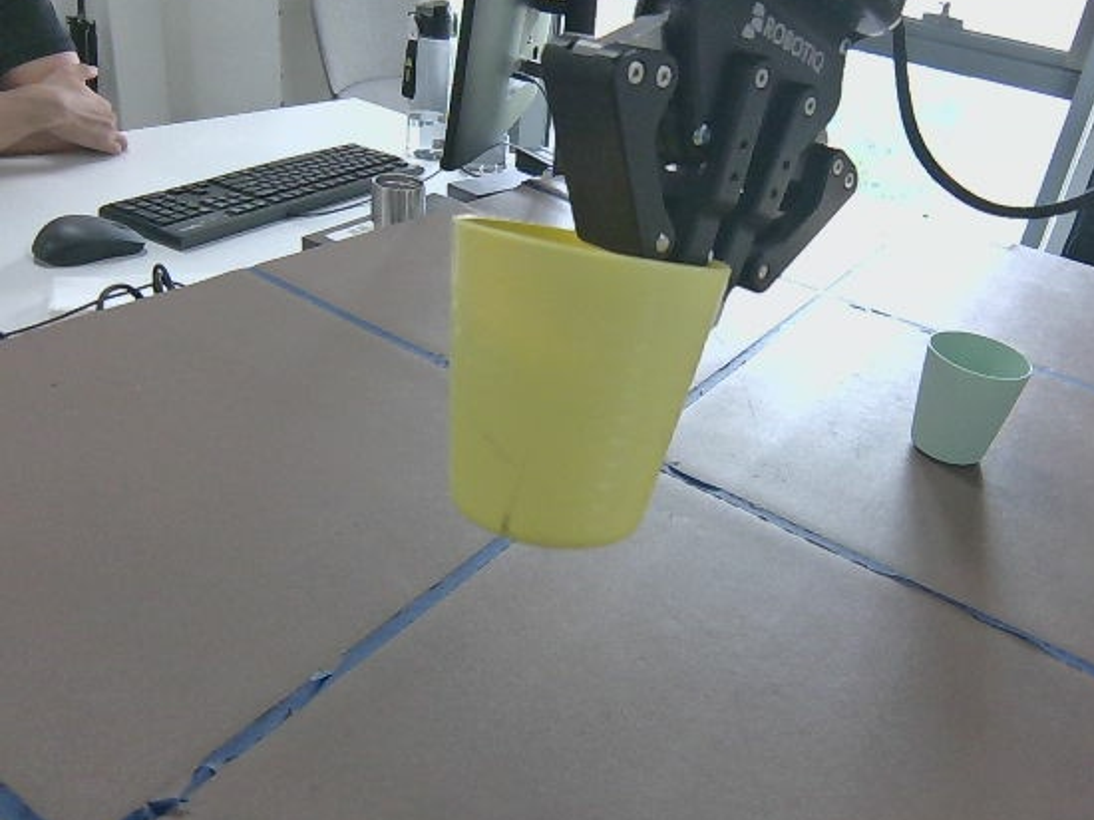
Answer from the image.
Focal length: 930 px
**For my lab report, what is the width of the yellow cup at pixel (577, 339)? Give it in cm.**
6.9 cm.

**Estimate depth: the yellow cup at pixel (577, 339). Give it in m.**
0.255 m.

